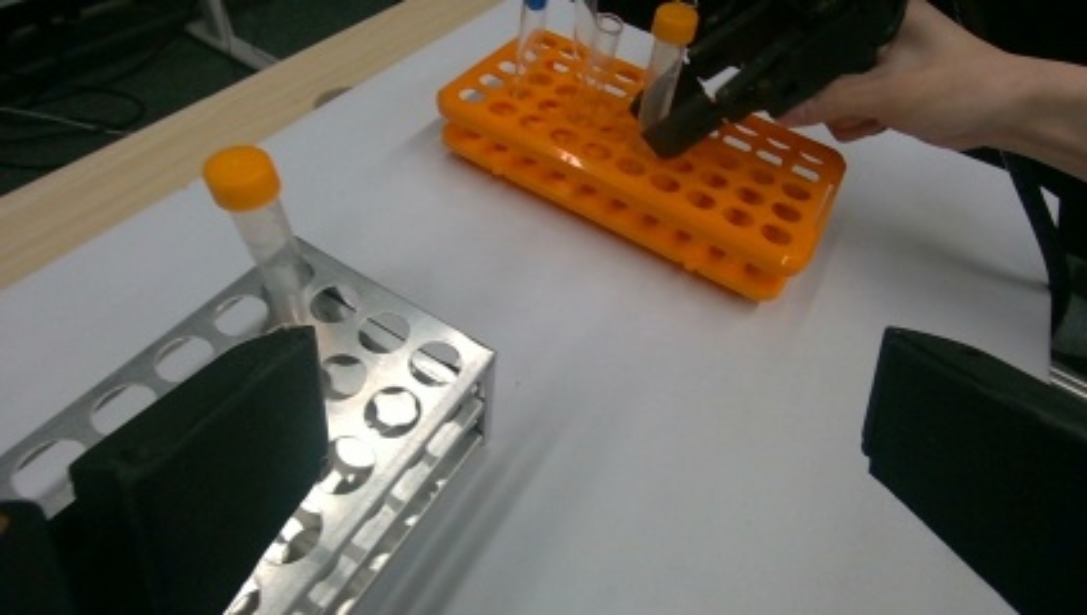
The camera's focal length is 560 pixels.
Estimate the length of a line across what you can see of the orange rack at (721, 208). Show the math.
Actual size ~ 24.0 cm
Opposite edges: (460, 77), (819, 236)
Size in pixels = sqrt((819 - 460)**2 + (236 - 77)**2) = 393 px
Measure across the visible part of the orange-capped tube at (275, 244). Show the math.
Actual size ~ 6.0 cm
Opposite edges: (228, 150), (304, 301)
Size in pixels = sqrt((304 - 228)**2 + (301 - 150)**2) = 169 px
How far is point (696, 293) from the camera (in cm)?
33.4
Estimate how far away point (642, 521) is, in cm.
24.9
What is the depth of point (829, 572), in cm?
24.5
